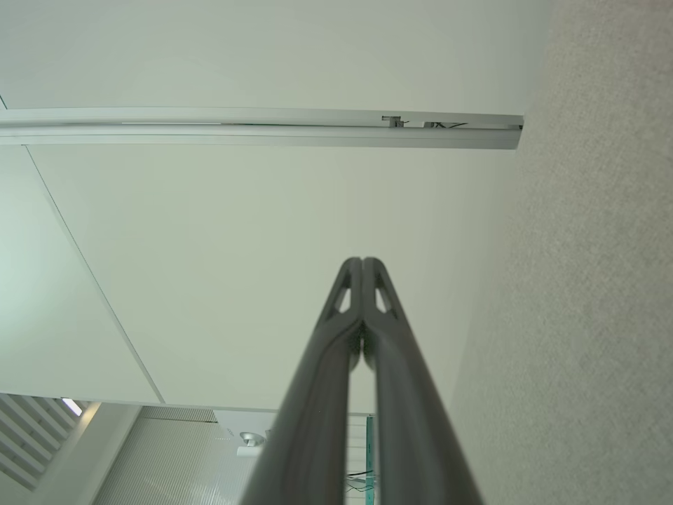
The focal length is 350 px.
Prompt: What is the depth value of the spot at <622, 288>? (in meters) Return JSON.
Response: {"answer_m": 0.178}

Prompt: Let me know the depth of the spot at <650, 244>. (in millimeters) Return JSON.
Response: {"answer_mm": 158}

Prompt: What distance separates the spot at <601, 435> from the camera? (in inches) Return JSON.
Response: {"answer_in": 7.5}

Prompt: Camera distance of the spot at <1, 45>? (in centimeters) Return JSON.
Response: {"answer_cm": 65.4}

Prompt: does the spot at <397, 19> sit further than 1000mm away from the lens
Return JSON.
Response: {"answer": false}

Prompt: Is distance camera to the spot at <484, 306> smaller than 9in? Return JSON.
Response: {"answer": false}

